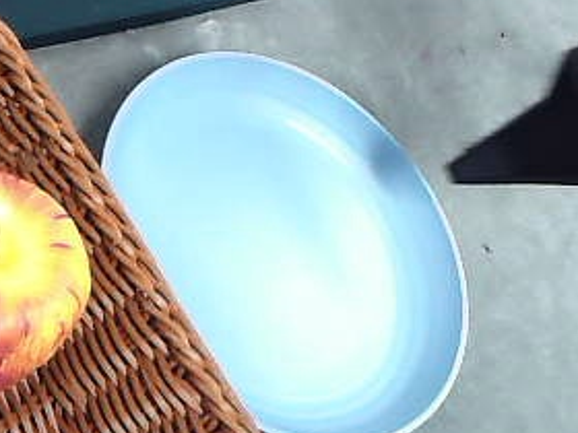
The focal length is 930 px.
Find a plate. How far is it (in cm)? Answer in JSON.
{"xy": [298, 234], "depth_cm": 46.8}
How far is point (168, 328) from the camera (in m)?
0.327
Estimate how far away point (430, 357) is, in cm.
46.7
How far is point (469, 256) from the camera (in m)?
0.535
